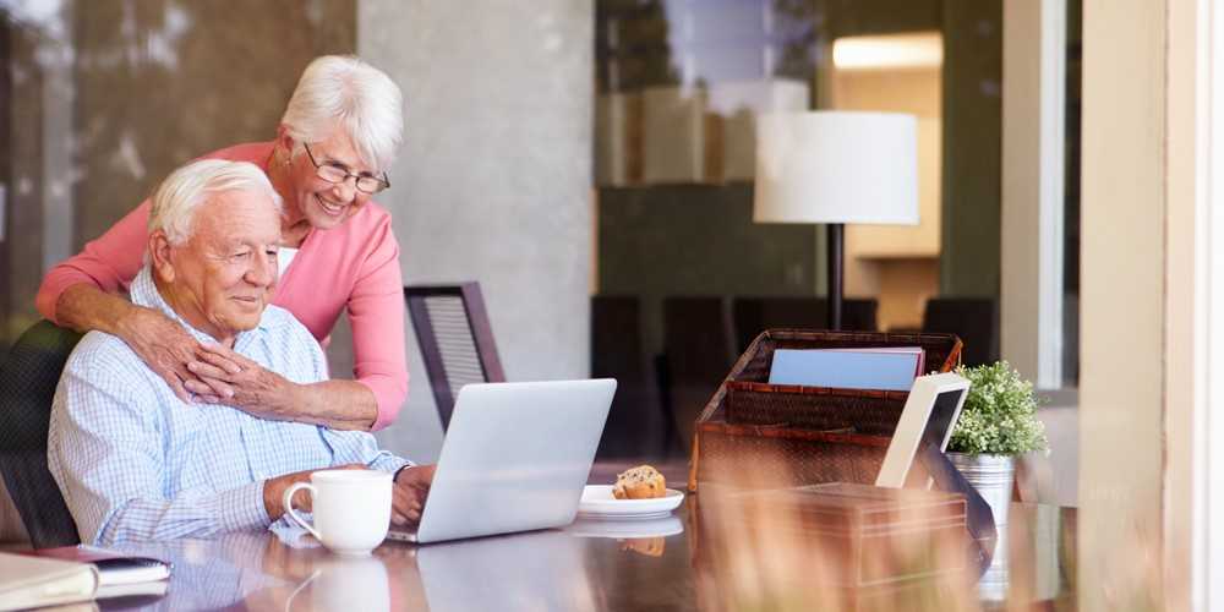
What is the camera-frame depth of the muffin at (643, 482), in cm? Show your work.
Edge pixels: (613, 484), (666, 481)
Physical size across the line of sight ≈ 7.3 cm
Apparent size = √((666 − 613)² + (484 − 481)²) = 53 px
Focal length ≈ 2650 px
Distance = focal length × physical size / apparent size = 2650 × 7.3 / 53 = 365.0 cm
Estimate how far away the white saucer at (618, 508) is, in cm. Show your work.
Edge pixels: (580, 500), (681, 505)
Physical size across the line of sight ≈ 13.6 cm
Apparent size = √((681 − 580)² + (505 − 500)²) = 101 px
Distance = focal length × physical size / apparent size = 2650 × 13.6 / 101 = 356.8 cm
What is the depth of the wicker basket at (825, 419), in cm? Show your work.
Edge pixels: (689, 489), (963, 345)
Physical size across the line of sight ≈ 41.9 cm
Apparent size = √((963 − 689)² + (489 − 345)²) = 310 px
Distance = focal length × physical size / apparent size = 2650 × 41.9 / 310 = 358.2 cm
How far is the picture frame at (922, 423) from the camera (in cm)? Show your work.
Edge pixels: (947, 372), (900, 488)
Physical size across the line of sight ≈ 15.5 cm
Apparent size = √((947 − 900)² + (488 − 372)²) = 125 px
Distance = focal length × physical size / apparent size = 2650 × 15.5 / 125 = 328.6 cm
